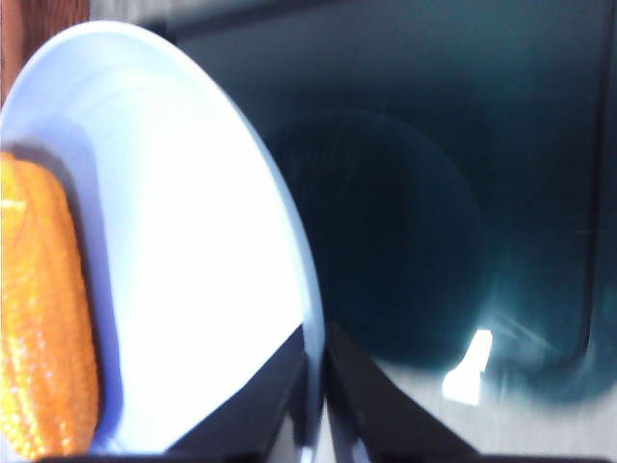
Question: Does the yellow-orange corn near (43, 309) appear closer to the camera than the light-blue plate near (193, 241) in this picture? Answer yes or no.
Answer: No

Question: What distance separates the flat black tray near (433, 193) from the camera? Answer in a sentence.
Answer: In camera coordinates, the flat black tray near (433, 193) has a depth of 169 mm.

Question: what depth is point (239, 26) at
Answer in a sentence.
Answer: Looking through the camera, point (239, 26) is about 218 mm away.

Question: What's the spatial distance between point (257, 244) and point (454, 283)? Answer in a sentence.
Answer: The 3D distance between point (257, 244) and point (454, 283) comes to 78 mm.

